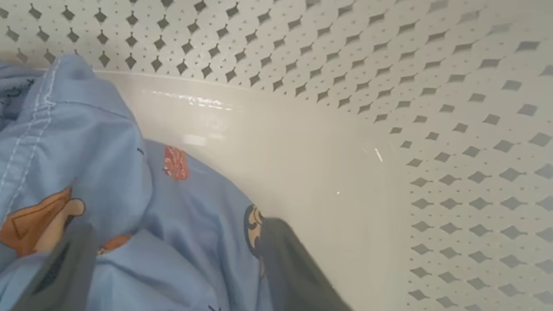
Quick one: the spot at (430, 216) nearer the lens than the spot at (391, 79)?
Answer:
no
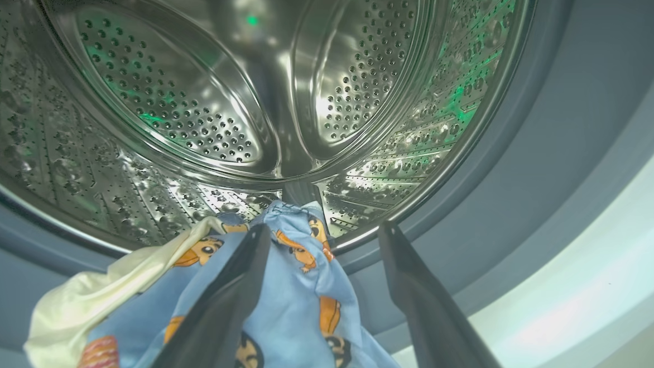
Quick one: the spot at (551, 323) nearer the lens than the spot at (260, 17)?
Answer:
yes
